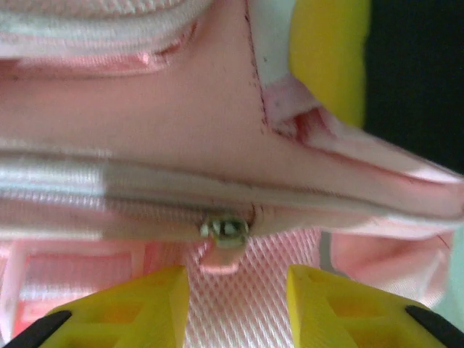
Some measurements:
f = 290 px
The estimated depth of the metal zip slider @ (x=227, y=230) from the camera is 7.1cm.
In the wrist camera image, pointing straight at the metal zip slider @ (x=227, y=230) requires the gripper to move up.
Laterally, the metal zip slider @ (x=227, y=230) lies away from the gripper tips by 0.3cm left.
